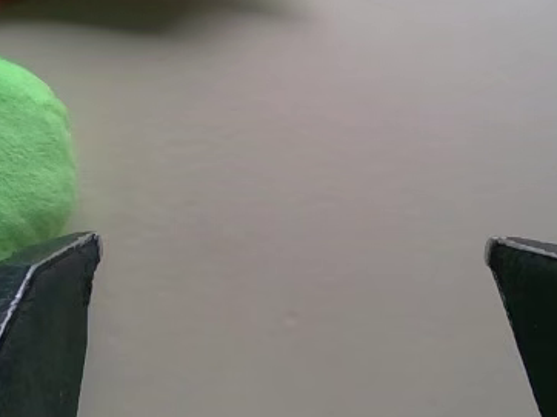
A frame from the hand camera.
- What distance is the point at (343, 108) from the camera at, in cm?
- approximately 22.5 cm
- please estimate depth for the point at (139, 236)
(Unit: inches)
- approximately 7.5 in
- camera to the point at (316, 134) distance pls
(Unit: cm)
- approximately 21.8 cm
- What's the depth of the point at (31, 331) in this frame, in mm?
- approximately 70 mm
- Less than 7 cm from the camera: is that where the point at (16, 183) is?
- no
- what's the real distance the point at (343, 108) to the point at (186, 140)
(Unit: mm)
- approximately 59 mm
